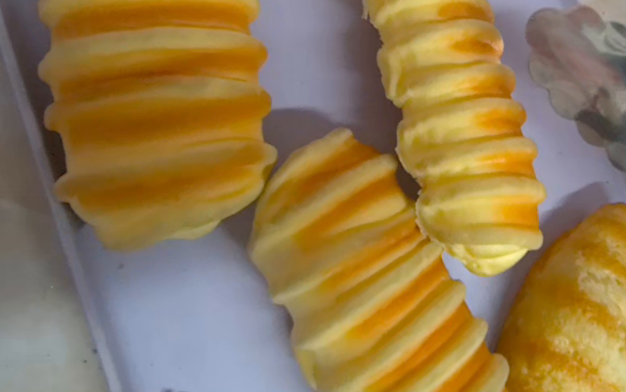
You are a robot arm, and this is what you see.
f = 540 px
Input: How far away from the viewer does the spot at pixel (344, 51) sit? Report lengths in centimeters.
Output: ~24.6 cm
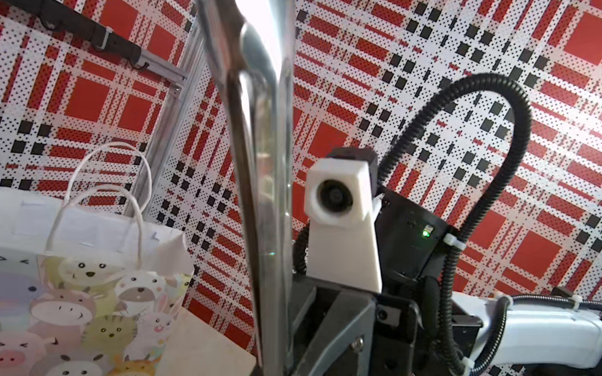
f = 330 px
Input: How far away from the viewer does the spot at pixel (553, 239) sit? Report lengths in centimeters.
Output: ~62.8 cm
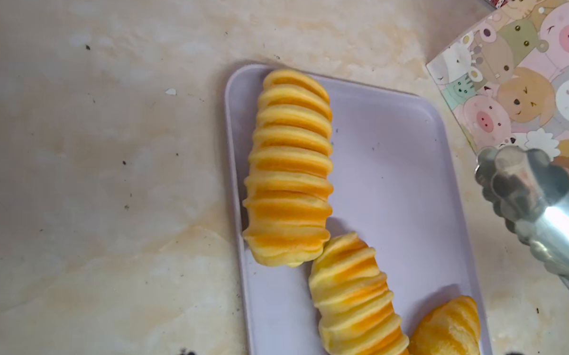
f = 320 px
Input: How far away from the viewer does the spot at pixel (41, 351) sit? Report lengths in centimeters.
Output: ~19.4 cm
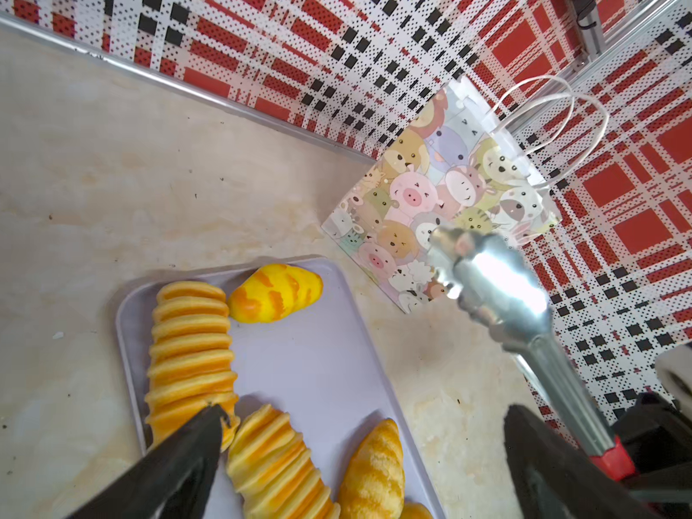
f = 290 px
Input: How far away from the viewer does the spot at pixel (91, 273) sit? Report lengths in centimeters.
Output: ~27.4 cm
